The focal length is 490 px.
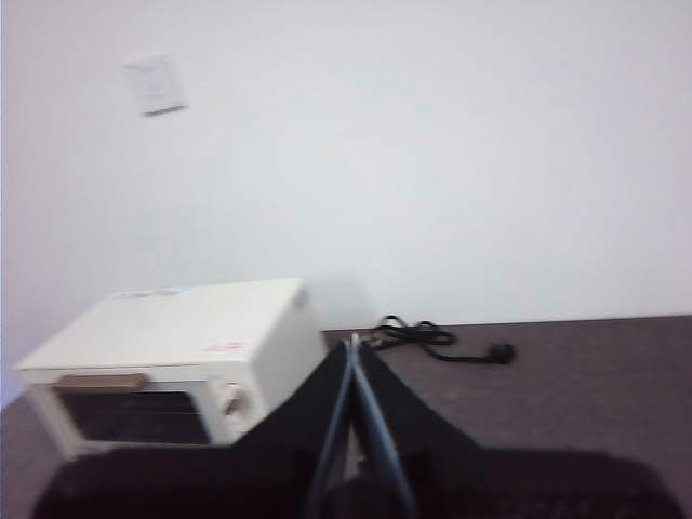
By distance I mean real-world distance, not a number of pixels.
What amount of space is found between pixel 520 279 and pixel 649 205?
21.9cm

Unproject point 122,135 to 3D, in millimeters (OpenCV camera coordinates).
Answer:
(-419, -221, 884)

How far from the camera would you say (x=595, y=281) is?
0.806 m

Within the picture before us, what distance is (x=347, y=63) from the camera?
0.751m

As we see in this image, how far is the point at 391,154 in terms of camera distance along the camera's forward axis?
0.792m

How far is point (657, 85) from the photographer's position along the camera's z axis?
0.672m

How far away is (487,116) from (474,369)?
0.392 meters

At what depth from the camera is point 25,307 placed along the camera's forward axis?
1.137m

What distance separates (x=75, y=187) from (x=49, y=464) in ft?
1.647

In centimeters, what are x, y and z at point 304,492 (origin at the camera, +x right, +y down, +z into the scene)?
(-0.7, 3.2, 6.6)

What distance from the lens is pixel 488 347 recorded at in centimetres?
81.8

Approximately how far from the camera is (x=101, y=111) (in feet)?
2.860

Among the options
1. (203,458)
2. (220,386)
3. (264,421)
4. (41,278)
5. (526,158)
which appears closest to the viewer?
(203,458)

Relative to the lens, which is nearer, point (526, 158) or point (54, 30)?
point (526, 158)

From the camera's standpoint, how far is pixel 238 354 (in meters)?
0.561

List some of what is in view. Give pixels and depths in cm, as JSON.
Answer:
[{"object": "oven", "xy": [178, 362], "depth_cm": 57.3}]

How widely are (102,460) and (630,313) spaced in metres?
0.908

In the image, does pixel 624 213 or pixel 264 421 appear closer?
pixel 264 421
